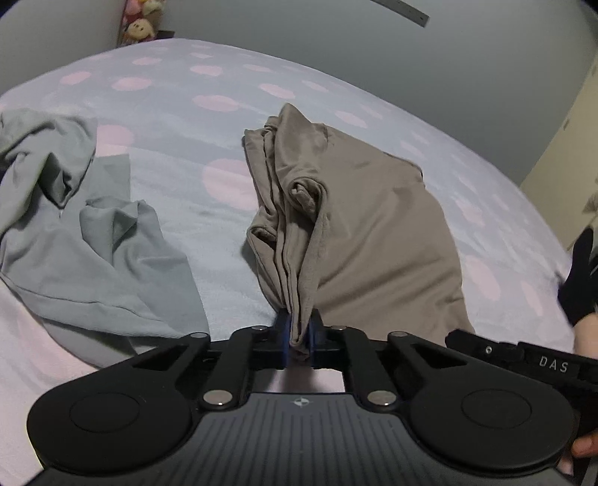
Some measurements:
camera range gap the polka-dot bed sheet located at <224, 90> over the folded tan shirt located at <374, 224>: 15 cm.
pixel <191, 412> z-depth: 5 cm.
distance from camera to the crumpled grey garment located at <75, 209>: 14 cm.
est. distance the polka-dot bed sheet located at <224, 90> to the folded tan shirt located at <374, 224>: 33 cm.
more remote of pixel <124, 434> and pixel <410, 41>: Pixel <410, 41>.
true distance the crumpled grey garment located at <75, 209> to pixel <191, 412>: 16 cm.
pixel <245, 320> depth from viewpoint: 15 cm.
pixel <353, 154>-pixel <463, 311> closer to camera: Pixel <463, 311>.
